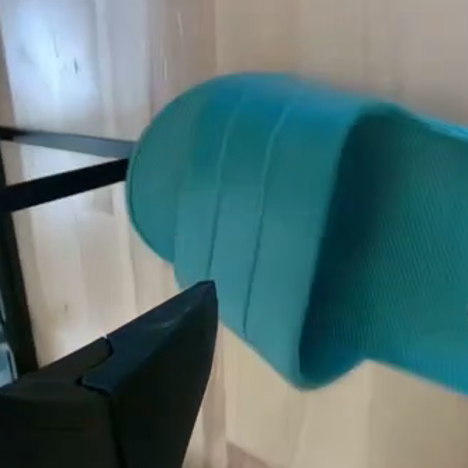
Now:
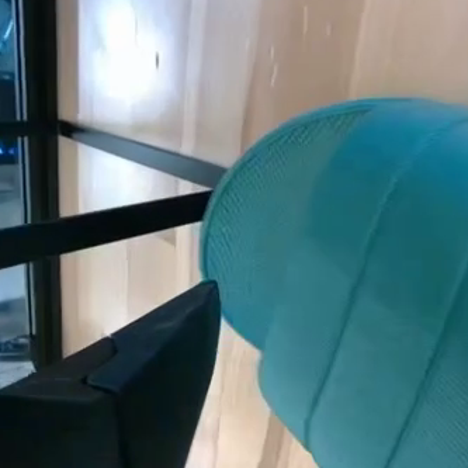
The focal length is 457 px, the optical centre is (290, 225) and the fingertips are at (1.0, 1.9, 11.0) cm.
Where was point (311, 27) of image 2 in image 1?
[185, 29]
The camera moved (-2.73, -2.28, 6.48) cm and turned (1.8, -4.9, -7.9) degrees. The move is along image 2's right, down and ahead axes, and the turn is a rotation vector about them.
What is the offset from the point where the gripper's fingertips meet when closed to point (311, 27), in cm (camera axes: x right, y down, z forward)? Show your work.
Match in image 1: (185, 29)
Lens distortion: small
Without the rotation = (185, 29) rotated by (-1.8, 4.9, 7.9) degrees = (252, 39)
Disparity in x = 252 - 311 = -59 px
Pixels from centre = 252 - 290 = -38 px
Depth = (focal length · move right - pixels from centre · move ahead) / disparity = (457 · (-2.73) - (-38) · 6.48) / (-59) = (-1247.61 - (-246.24)) / (-59) = -1001.37 / (-59) = 17.0 cm
Right of the camera = (x - centre x) · depth / focal length = (311 - 290) · 17.0 / 457 = 0.8 cm
Down from the camera = (y - centre y) · depth / focal length = (27 - 225) · 17.0 / 457 = -7.4 cm
From the fingertips = (right, down, depth) - fingertips = (0.8, -7.4, 17.0) - (1.0, 1.9, 11.0) = (-0.2, -9.3, 6.0) cm
Between the fingers? no
